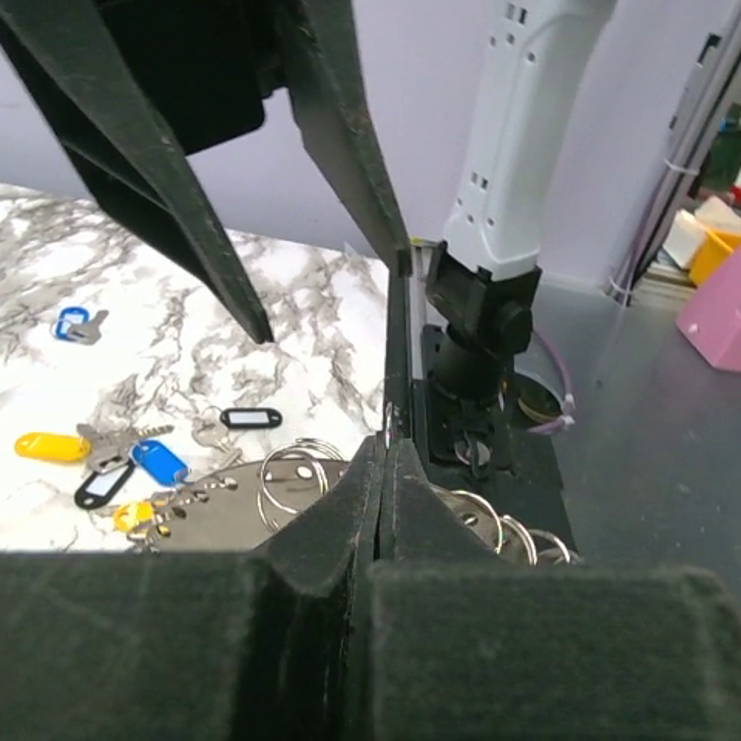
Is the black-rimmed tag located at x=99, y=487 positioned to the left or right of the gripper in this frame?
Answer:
left
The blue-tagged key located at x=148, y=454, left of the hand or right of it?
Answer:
left
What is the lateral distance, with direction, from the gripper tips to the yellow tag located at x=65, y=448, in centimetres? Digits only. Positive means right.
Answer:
-23
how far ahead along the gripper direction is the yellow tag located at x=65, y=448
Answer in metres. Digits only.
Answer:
0.15
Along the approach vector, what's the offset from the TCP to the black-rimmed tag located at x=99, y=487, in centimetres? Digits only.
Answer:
12
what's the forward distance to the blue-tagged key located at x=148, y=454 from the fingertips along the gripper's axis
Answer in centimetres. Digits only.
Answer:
15
